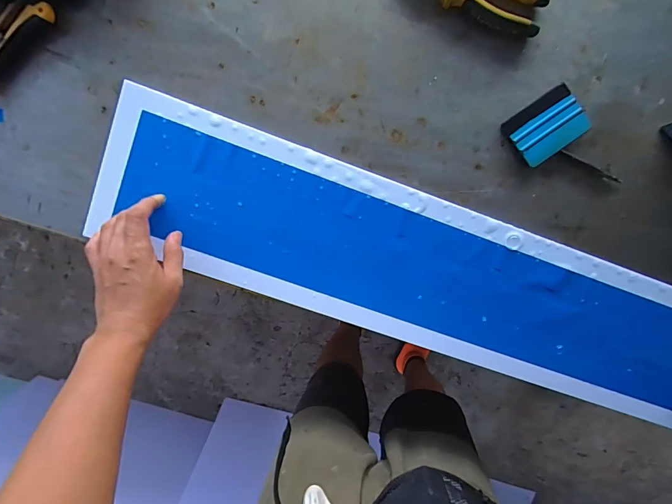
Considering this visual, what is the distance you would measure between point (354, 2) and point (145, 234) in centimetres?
36.7

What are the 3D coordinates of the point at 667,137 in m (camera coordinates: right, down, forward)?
(0.439, -0.151, 0.450)

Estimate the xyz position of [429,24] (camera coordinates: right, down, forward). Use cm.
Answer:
(11.7, -28.3, 45.8)

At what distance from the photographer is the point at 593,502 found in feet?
4.532

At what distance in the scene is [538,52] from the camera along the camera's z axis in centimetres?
45.9

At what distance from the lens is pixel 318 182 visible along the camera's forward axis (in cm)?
49.2

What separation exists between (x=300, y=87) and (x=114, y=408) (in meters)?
0.401

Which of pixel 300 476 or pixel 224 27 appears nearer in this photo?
pixel 224 27

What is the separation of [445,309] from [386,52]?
0.345m

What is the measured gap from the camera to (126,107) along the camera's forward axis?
1.610ft

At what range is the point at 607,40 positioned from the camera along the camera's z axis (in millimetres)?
448

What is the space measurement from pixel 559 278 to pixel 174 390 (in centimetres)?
129.6

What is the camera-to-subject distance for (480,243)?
48.7 centimetres

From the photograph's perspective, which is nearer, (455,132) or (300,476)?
(455,132)

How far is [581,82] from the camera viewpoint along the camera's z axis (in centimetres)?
45.9

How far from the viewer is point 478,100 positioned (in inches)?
18.42

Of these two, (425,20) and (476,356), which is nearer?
(425,20)

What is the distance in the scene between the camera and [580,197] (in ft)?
1.548

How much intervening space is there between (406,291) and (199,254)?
0.907ft

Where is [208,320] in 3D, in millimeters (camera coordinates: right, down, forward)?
(-420, 231, 1327)

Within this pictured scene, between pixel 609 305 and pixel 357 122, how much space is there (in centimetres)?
43.0
